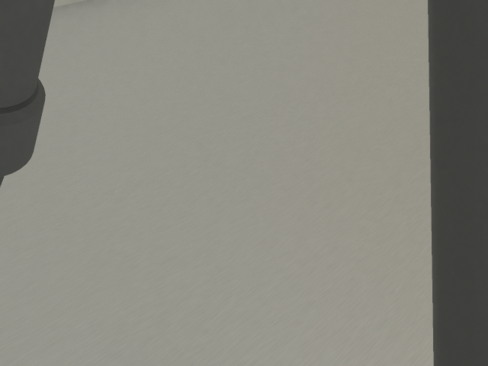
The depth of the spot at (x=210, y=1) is 2.45 meters.
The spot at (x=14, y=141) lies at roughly 0.44 meters from the camera.
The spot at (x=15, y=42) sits 0.40 meters from the camera.
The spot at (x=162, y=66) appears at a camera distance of 1.74 meters.
